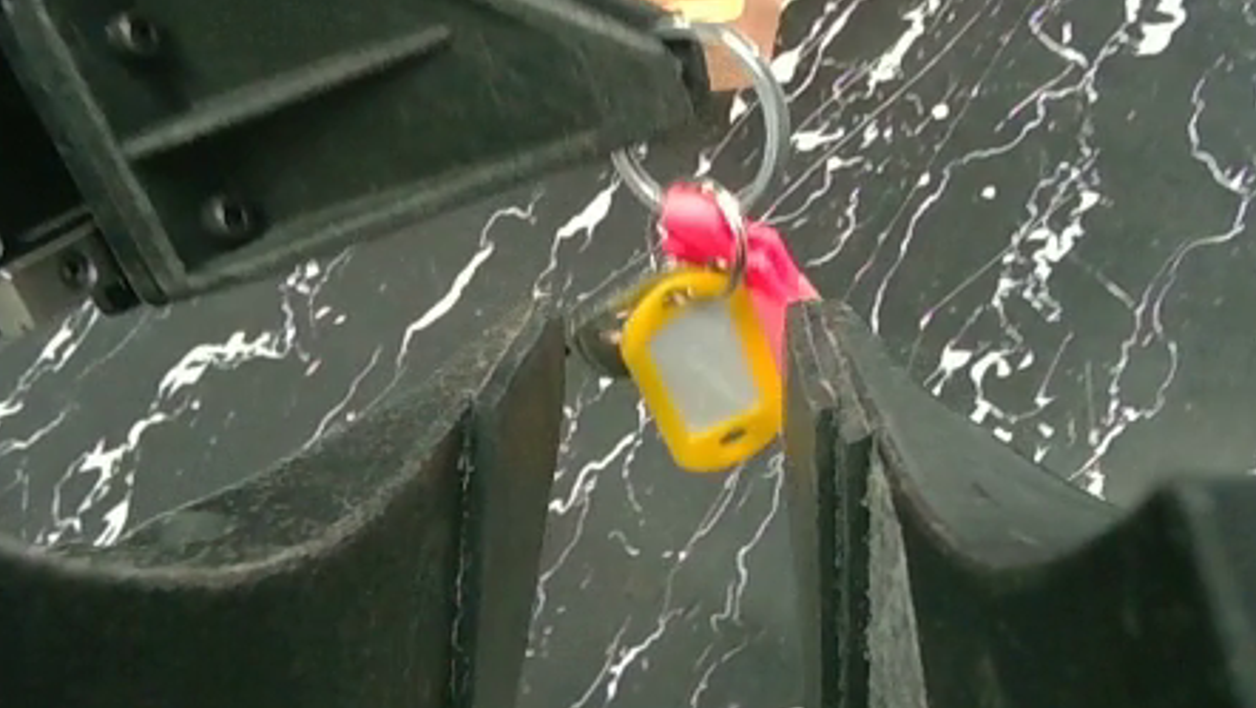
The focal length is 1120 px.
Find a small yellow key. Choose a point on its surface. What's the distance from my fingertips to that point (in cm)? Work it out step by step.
Where the fingertips would meet: at (671, 318), depth ~ 14.9 cm
Small yellow key: at (694, 345), depth ~ 16.8 cm
Forward = object depth - fingertip depth = 16.8 - 14.9 = 1.9 cm
Right of the fingertips ~ 0.2 cm
Down from the fingertips ~ 0.6 cm
Straight-line distance = sqrt(forward**2 + right**2 + down**2) = sqrt(1.9**2 + 0.2**2 + 0.6**2) = 2.0 cm
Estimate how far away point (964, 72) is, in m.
0.472
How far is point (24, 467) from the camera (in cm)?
48.6
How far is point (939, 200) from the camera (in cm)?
43.4
